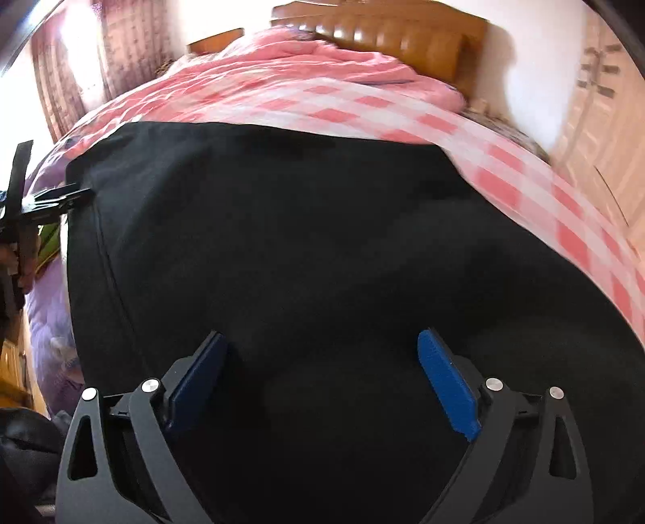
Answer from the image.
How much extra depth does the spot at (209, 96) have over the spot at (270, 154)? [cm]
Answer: 21.2 centimetres
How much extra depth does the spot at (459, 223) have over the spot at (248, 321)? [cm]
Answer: 2.2 centimetres
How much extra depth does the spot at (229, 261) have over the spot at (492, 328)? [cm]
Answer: 3.4 centimetres
